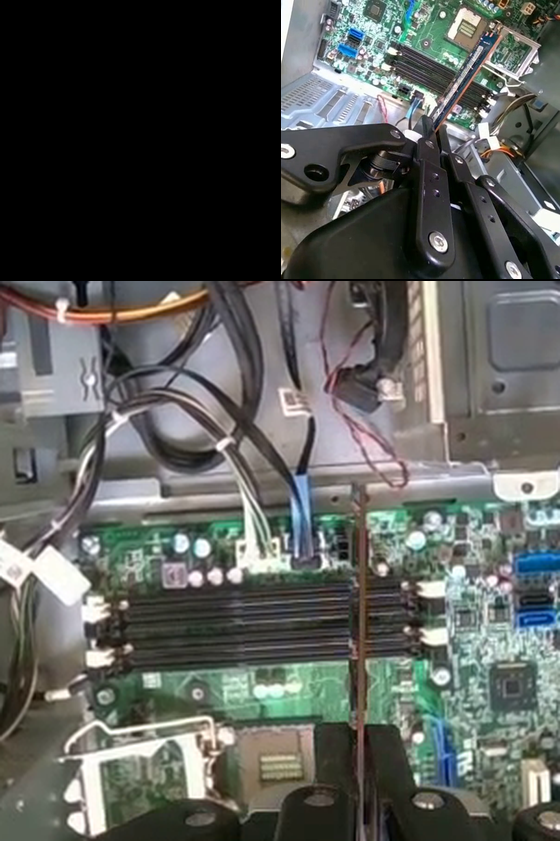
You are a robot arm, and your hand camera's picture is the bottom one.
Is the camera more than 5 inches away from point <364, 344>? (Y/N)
Y.
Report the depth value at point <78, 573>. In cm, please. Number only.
32
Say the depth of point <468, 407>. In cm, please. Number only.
34
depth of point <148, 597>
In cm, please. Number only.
34
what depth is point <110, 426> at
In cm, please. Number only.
30
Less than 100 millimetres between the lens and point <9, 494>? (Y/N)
N.
